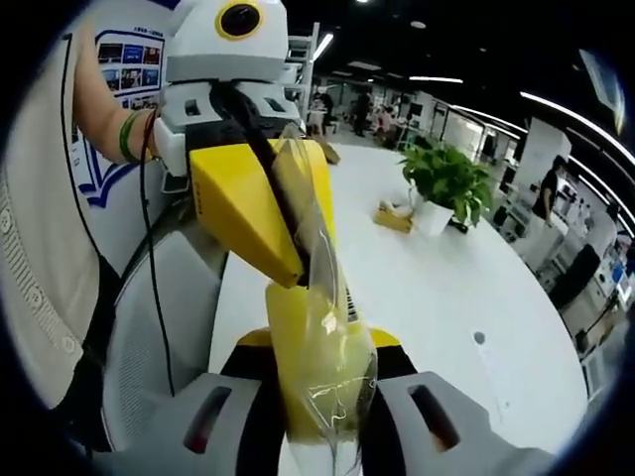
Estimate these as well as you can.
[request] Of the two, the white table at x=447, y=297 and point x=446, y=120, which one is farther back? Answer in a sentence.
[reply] Of the white table at x=447, y=297 and point x=446, y=120, the one farther from the camera is point x=446, y=120.
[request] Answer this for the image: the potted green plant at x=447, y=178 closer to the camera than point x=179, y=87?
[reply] no
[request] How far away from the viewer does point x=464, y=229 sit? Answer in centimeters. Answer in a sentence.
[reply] In this image, the depth of point x=464, y=229 is roughly 73 cm.
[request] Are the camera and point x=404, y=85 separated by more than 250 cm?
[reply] yes
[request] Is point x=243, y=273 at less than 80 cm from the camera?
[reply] yes
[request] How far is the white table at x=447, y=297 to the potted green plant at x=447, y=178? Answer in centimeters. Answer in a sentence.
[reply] The real-world distance between the white table at x=447, y=297 and the potted green plant at x=447, y=178 is approximately 35 cm.
